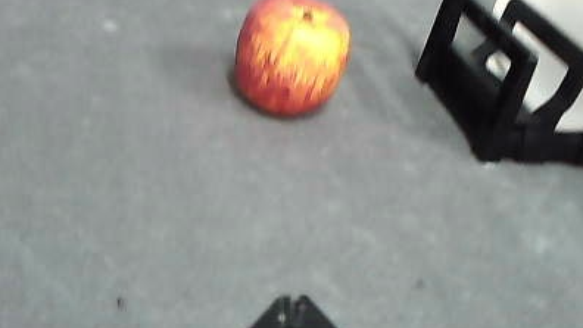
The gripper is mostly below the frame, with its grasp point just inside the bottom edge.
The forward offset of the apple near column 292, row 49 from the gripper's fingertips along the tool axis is 28.1 centimetres.
